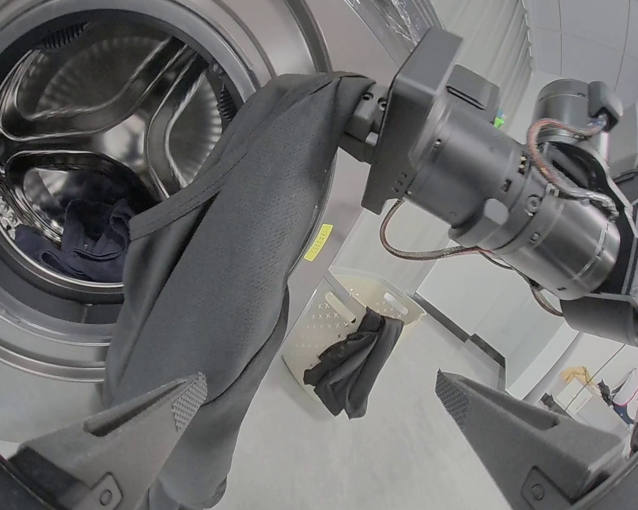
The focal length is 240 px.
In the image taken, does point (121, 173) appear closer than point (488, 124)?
No

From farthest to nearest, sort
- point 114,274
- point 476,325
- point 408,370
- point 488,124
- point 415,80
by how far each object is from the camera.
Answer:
point 476,325
point 408,370
point 114,274
point 488,124
point 415,80

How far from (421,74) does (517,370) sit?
6.593 ft

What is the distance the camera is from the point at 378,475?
499 millimetres

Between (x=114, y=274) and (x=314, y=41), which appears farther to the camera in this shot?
(x=114, y=274)

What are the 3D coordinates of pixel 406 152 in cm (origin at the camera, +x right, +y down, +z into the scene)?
(3.5, -4.1, 9.0)

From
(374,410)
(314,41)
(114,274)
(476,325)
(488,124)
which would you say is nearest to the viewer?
(488,124)

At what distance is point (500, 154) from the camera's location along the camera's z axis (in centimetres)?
8.4

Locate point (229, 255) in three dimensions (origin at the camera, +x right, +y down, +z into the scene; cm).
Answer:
(-4.3, 0.0, 11.3)

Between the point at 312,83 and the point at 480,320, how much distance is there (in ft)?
8.055

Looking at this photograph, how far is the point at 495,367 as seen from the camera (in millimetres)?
1773

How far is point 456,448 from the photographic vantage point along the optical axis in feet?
2.281

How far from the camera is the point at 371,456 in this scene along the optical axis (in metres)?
0.553

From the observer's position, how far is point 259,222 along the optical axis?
0.359 feet

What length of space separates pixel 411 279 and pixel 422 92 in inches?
91.42

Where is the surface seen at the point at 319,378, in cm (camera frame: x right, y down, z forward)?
(0.0, 32.1, 59.2)

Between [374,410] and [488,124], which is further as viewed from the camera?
[374,410]

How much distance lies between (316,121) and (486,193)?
0.267 feet

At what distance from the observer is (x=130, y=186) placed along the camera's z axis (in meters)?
0.379

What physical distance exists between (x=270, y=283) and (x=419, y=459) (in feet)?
2.854

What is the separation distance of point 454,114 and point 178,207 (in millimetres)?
144

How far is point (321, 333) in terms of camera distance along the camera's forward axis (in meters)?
0.646

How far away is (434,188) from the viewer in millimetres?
101
